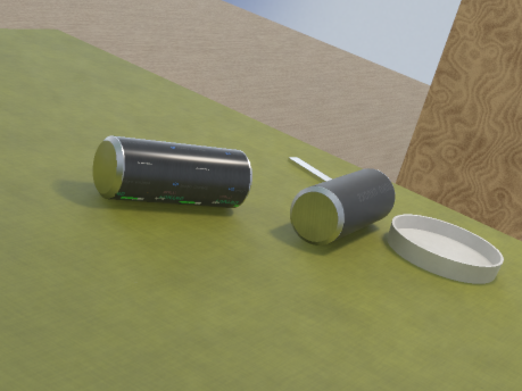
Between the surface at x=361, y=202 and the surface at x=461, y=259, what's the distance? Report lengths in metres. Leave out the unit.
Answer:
0.13
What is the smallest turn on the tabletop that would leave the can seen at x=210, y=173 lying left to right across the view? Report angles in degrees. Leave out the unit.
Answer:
31
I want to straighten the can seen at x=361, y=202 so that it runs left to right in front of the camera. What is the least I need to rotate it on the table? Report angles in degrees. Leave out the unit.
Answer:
61
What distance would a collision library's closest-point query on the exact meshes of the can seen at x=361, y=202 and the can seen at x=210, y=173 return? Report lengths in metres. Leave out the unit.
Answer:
0.04
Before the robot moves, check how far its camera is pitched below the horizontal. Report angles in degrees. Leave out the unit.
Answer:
18
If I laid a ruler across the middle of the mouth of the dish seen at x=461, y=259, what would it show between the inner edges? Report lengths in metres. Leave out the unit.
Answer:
0.11
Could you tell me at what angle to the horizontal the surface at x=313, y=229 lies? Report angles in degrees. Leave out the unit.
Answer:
90
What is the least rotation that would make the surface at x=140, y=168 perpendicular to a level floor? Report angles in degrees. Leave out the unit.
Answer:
24
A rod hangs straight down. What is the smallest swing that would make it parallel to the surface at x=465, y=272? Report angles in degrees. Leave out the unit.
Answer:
4
